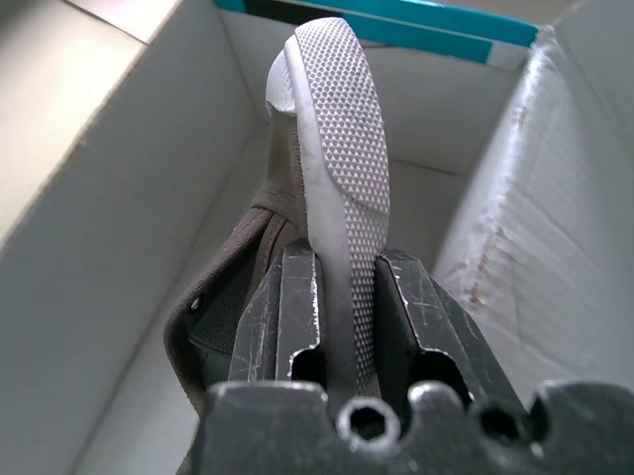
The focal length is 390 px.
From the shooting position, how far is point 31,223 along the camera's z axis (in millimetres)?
144

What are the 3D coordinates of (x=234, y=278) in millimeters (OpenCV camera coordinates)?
(-24, 12, 119)

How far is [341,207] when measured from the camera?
7.8cm

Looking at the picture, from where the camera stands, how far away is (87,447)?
0.683ft

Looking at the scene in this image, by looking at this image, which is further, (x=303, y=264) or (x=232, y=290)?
(x=232, y=290)

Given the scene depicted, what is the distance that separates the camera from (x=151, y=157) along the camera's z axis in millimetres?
193

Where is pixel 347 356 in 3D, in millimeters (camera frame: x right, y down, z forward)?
(7, 24, 80)

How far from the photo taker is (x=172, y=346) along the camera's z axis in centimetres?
11.9

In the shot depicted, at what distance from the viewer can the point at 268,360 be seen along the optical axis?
0.189 feet

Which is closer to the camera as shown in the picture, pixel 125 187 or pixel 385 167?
pixel 385 167

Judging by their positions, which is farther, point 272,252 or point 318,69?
point 272,252

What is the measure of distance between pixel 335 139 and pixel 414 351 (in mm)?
45

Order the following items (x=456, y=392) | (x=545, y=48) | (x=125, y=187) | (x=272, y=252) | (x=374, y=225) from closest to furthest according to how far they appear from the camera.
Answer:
1. (x=456, y=392)
2. (x=374, y=225)
3. (x=272, y=252)
4. (x=545, y=48)
5. (x=125, y=187)

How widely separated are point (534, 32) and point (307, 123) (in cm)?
11.8

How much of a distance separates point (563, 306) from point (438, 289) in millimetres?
76

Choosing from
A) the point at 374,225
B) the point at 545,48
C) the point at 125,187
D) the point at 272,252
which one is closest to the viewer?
the point at 374,225

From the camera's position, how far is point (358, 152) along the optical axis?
3.23 inches

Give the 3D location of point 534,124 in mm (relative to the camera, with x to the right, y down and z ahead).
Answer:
(76, -40, 135)

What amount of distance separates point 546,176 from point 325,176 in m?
0.098

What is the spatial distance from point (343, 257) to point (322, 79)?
41mm

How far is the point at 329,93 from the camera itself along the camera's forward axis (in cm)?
8.6

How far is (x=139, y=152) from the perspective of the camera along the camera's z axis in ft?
0.604
